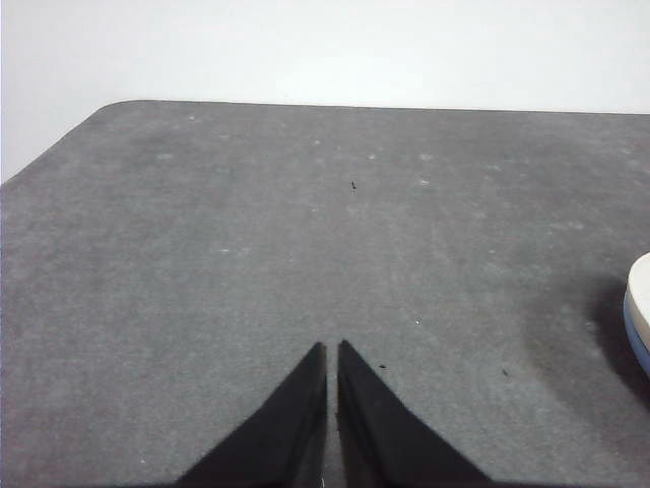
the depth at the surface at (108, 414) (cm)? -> approximately 24.3 centimetres
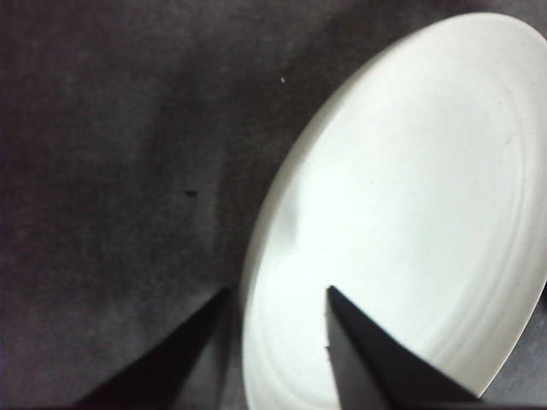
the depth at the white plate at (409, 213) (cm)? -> approximately 17.5 centimetres
